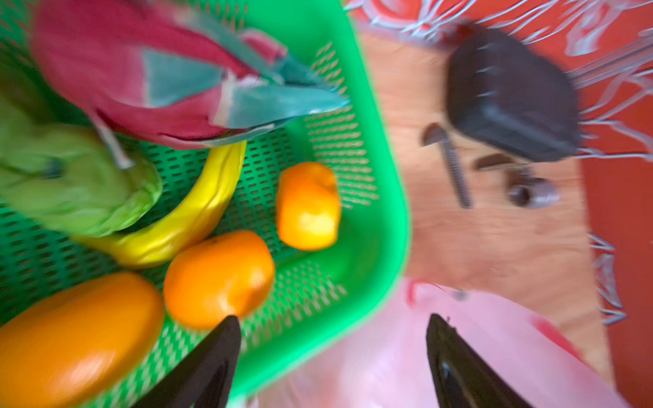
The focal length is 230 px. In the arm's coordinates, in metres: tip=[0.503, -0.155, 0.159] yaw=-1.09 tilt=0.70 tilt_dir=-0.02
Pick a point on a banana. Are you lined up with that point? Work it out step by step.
Banana: at (197, 218)
Where the gripper would land, going straight down: (278, 275)
Error right in the image ≈ -0.066 m
Error up in the image ≈ 0.047 m
Image right, in the arm's axes = (cos(yaw), sin(yaw)) = (cos(-1.09), sin(-1.09)) = (0.462, -0.887)
Image up, in the arm's axes = (-sin(yaw), cos(yaw)) = (0.887, 0.462)
Move = error right × image right + error up × image up = -0.066 × (0.462, -0.887) + 0.047 × (0.887, 0.462) = (0.011, 0.080) m
New position = tip + move = (0.503, -0.155) + (0.011, 0.080) = (0.514, -0.075) m
Length of the move = √(0.011² + 0.080²) = 0.081 m
Lined up (within 0.02 m)? 0.081 ≥ 0.02, so no
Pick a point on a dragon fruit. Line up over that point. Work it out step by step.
Dragon fruit: at (116, 74)
Where the gripper would land, going straight down: (278, 275)
Error right in the image ≈ -0.096 m
Error up in the image ≈ 0.111 m
Image right, in the arm's axes = (cos(yaw), sin(yaw)) = (cos(-1.09), sin(-1.09)) = (0.462, -0.887)
Image up, in the arm's axes = (-sin(yaw), cos(yaw)) = (0.887, 0.462)
Move = error right × image right + error up × image up = -0.096 × (0.462, -0.887) + 0.111 × (0.887, 0.462) = (0.054, 0.136) m
New position = tip + move = (0.503, -0.155) + (0.054, 0.136) = (0.557, -0.019) m
Length of the move = √(0.054² + 0.136²) = 0.146 m
Already lined up (within 0.02 m)? 0.146 ≥ 0.02, so no
